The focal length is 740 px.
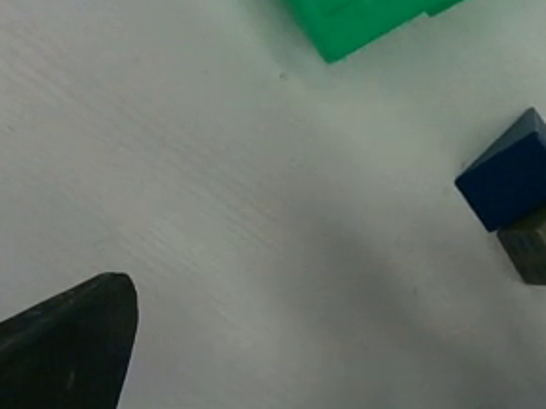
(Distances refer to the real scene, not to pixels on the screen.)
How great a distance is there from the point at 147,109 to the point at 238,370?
3.86 inches

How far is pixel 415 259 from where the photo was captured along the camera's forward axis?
0.299 m

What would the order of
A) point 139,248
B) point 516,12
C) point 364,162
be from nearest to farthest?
point 139,248 → point 364,162 → point 516,12

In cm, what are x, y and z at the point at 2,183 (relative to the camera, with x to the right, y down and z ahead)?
(-8.5, -0.7, 25.3)

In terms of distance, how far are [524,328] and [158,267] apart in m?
0.159

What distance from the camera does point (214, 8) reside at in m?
0.281

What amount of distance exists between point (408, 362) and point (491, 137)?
10.4cm

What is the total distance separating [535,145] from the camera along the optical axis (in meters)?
0.289

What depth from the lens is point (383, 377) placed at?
290 millimetres

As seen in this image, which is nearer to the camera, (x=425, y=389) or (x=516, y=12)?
(x=425, y=389)

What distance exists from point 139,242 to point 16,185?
0.043 m

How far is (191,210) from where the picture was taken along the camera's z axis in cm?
27.2

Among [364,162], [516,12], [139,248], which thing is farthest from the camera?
[516,12]

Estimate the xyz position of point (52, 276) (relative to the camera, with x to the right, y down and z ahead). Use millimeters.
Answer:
(-71, 24, 255)

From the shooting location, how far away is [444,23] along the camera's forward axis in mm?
313

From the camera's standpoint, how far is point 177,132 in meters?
0.273

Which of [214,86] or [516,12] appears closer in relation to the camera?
[214,86]

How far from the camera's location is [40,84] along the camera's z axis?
0.851 ft

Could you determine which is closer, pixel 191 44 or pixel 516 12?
pixel 191 44

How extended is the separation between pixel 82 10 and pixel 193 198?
0.074m

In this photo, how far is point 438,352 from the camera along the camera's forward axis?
29.9 cm

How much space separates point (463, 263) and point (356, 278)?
0.165ft

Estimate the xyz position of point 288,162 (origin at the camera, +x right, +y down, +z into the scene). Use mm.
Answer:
(6, -16, 285)
